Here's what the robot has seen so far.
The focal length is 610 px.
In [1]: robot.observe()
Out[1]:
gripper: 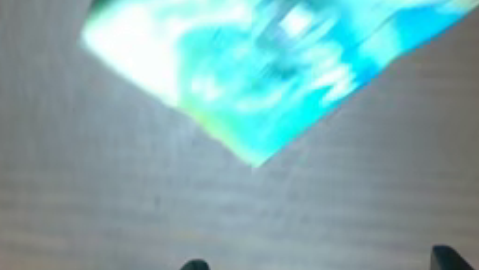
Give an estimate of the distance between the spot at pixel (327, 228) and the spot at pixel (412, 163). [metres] 0.036
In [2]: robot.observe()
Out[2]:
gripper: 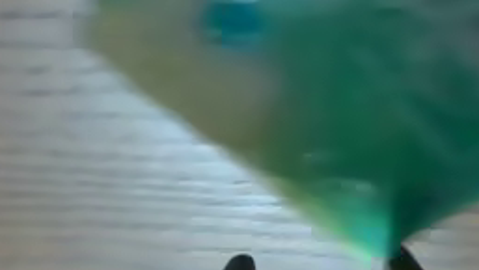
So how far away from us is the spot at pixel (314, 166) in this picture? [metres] 0.075
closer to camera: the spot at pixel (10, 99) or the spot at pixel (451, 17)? spot at pixel (451, 17)
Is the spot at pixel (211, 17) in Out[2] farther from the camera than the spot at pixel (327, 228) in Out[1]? No
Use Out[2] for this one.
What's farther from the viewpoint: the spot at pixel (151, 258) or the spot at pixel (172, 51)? spot at pixel (151, 258)
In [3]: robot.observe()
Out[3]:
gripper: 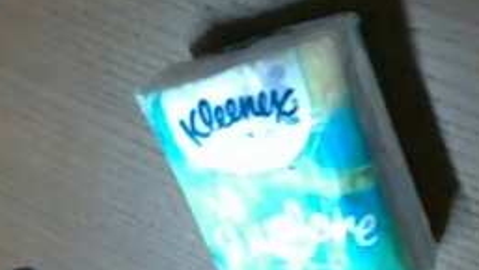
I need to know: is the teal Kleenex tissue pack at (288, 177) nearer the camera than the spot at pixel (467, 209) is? Yes
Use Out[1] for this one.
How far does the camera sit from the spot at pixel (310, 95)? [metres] 0.123
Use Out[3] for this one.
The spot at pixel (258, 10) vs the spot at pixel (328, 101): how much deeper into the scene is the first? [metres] 0.027
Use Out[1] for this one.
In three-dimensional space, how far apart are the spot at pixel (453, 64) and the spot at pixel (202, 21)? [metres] 0.072
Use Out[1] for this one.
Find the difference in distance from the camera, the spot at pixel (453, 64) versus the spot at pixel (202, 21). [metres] 0.036
